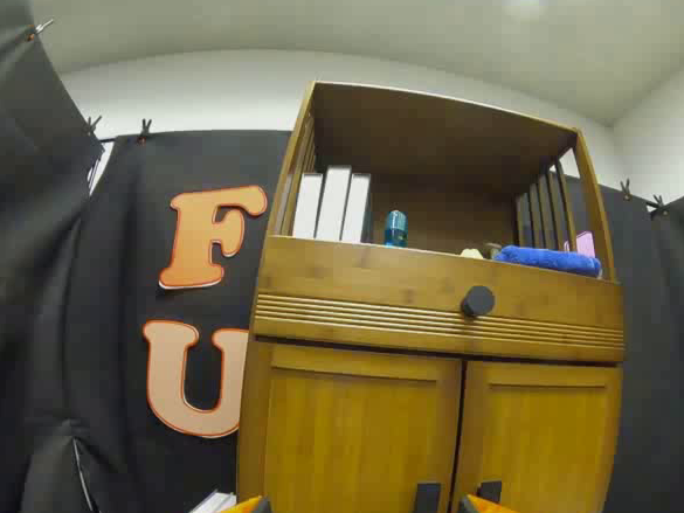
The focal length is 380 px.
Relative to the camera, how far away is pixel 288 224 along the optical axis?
603mm

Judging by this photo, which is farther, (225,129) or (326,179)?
(225,129)

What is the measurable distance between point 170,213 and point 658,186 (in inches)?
93.41

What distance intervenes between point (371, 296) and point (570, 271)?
1.121ft

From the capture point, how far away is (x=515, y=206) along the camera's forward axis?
0.982 meters

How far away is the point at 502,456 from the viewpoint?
16.49 inches

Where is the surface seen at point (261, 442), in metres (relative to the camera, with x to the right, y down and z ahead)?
(-0.108, 0.263, 0.414)

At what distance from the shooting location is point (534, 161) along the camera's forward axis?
842 millimetres

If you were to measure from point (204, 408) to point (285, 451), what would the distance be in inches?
18.54

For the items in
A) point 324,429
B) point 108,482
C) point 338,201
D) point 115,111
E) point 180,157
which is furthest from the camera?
point 115,111

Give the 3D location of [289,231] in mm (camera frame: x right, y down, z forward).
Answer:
(-86, -47, 607)

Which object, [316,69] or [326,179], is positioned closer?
[326,179]

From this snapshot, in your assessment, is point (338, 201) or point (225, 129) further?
point (225, 129)

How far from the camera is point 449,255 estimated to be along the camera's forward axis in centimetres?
52.0

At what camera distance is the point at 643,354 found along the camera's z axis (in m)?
0.845

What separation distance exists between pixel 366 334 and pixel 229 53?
8.205 ft

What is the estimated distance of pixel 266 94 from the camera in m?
1.904

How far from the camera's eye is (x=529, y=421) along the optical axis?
1.430 feet

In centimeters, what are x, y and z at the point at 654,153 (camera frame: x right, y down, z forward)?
(184.6, -84.0, 162.1)

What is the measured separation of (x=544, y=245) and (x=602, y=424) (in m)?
0.496

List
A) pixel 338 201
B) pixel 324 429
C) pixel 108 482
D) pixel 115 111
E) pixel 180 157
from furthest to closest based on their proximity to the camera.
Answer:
pixel 115 111, pixel 180 157, pixel 108 482, pixel 338 201, pixel 324 429

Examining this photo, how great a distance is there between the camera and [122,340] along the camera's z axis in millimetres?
854

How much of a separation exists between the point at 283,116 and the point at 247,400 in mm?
1748
